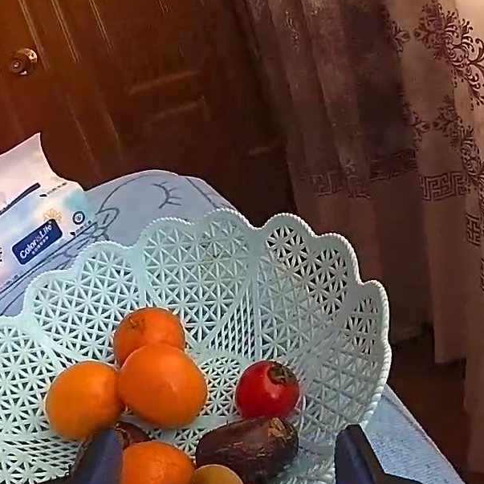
### Width across the orange at <160, 383>, please.
4.1 cm.

### The light blue lattice fruit basket or the orange at <160, 383>, farther from camera?
The light blue lattice fruit basket.

